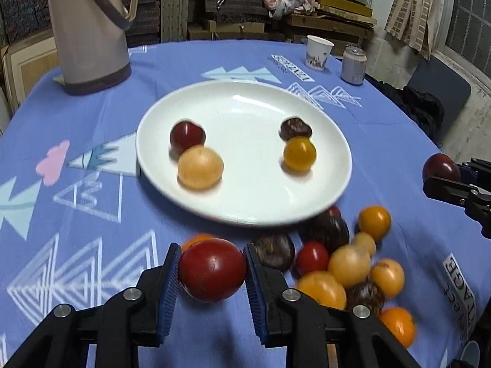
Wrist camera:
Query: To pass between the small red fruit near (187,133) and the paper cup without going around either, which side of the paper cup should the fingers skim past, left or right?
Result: Left.
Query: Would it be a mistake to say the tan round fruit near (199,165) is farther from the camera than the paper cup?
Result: Yes.
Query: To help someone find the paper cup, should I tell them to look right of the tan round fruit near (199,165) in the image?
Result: Yes.
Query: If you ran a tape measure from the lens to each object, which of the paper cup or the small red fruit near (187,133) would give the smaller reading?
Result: The small red fruit.
